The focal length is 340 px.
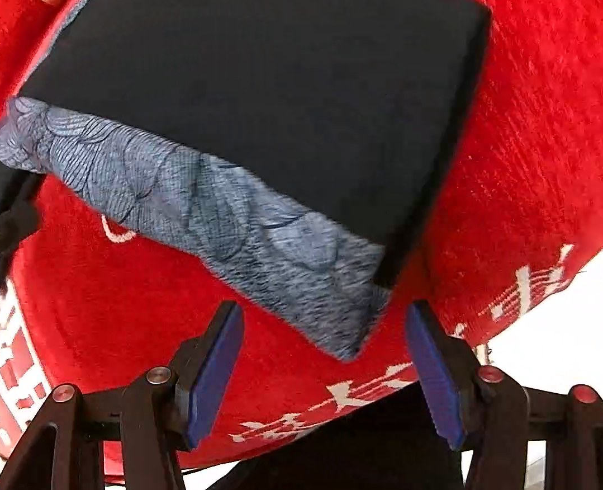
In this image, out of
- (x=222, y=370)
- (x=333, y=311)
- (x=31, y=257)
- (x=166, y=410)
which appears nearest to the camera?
(x=166, y=410)

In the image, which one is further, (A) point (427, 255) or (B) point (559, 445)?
(A) point (427, 255)

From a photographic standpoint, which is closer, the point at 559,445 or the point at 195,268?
the point at 559,445

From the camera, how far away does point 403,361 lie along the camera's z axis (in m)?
0.13

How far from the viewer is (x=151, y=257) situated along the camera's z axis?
0.16m

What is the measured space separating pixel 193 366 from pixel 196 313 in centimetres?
7.4

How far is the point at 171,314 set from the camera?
0.16 m

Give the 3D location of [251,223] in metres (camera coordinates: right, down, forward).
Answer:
(-0.019, -0.008, 0.129)

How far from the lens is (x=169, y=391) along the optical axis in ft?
0.24

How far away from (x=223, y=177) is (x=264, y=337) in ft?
0.23

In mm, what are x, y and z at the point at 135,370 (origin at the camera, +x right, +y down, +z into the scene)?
(-91, 70, 164)

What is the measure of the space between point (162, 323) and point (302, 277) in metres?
0.08

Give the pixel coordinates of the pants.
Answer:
(276,90)

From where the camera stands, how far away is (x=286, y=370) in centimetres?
14.5

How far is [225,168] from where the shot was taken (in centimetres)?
13.1

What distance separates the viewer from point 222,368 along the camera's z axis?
9.4 cm

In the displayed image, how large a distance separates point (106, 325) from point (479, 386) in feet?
0.60

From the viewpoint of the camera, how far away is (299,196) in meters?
0.12

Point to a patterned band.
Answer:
(220, 219)
